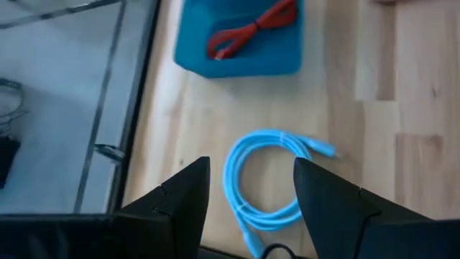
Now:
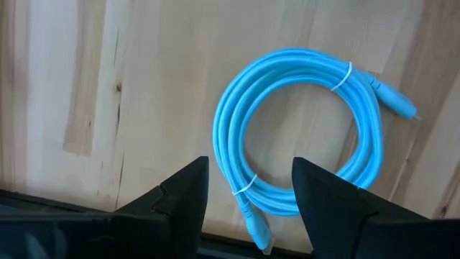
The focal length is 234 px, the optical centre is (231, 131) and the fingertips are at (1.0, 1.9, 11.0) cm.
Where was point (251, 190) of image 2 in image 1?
[244, 211]
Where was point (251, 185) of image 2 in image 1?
[243, 207]
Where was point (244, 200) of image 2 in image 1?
[240, 218]
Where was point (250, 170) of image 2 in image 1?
[243, 197]
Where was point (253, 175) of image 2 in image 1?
[244, 200]
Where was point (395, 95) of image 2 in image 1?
[316, 144]
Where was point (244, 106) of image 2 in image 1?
[235, 158]
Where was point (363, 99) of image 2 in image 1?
[296, 148]
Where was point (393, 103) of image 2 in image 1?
[317, 148]
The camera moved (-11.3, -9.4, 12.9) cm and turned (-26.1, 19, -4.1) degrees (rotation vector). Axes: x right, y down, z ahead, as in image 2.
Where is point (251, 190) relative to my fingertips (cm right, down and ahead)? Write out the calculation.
In image 1: (244, 211)
Lens distortion: small
Without the rotation = (244, 211) rotated by (26.1, -19, 4.1) degrees = (163, 99)
Shift in y = 99 - 190 = -91 px
Pixels from centre = 99 - 131 = -32 px
Depth = (focal length * move down - pixels from centre * move ahead) / shift = (234 * (-9.4) - (-32) * 12.9) / (-91) = (-2199.6 - (-412.8)) / (-91) = -1786.8 / (-91) = 19.6 cm
Right of the camera = (x - centre x) * depth / focal length = (251 - 231) * 19.6 / 234 = 1.7 cm
Down from the camera = (y - centre y) * depth / focal length = (190 - 131) * 19.6 / 234 = 4.9 cm
Offset = (right, down, depth) - fingertips = (1.7, 4.9, 19.6) - (1.0, 1.9, 11.0) = (0.7, 3.0, 8.6) cm
Between the fingers? no
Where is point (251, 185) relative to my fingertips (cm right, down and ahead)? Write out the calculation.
In image 1: (243, 207)
Lens distortion: small
Without the rotation = (243, 207) rotated by (26.1, -19, 4.1) degrees = (162, 95)
Shift in y = 95 - 185 = -90 px
Pixels from centre = 95 - 131 = -36 px
Depth = (focal length * move down - pixels from centre * move ahead) / shift = (234 * (-9.4) - (-36) * 12.9) / (-90) = (-2199.6 - (-464.4)) / (-90) = -1735.2 / (-90) = 19.3 cm
Right of the camera = (x - centre x) * depth / focal length = (251 - 231) * 19.3 / 234 = 1.6 cm
Down from the camera = (y - centre y) * depth / focal length = (185 - 131) * 19.3 / 234 = 4.5 cm
Offset = (right, down, depth) - fingertips = (1.6, 4.5, 19.3) - (1.0, 1.9, 11.0) = (0.6, 2.6, 8.3) cm
Between the fingers? no
